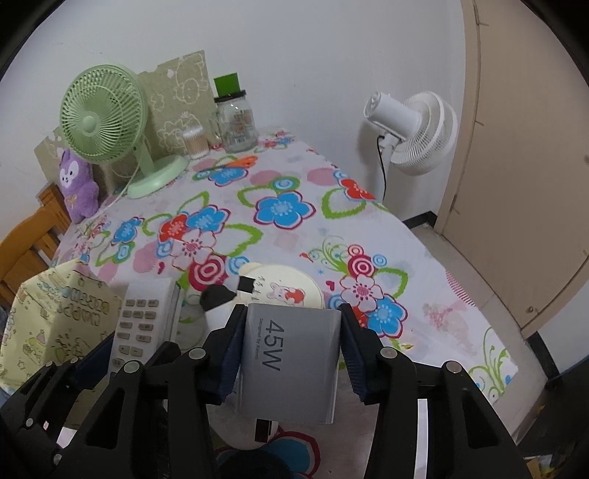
If you measured straight from pixel column 251, row 273 to pixel column 352, row 172 with a ruler, what would you get? In cm, please.

72.9 cm

camera to pixel column 307, row 120 distance pls
In cm, please.

61.0 cm

Find the real distance, not the image one, between pixel column 307, row 120 and pixel column 461, row 225. In cm, please.

100.4 cm

Is pixel column 454, row 112 nearer the camera than pixel column 352, row 172 is?

Yes

What distance is pixel column 137, row 134 from the camera at? In cm, please.

31.3 cm

9 cm: is pixel column 251, row 273 farther than that from the camera?

Yes

How far does the camera sit from pixel column 207, row 214? In cm, please.

31.8 cm

Work out how far pixel column 454, row 112 is from pixel column 207, row 214. In cm, please.

68.8 cm

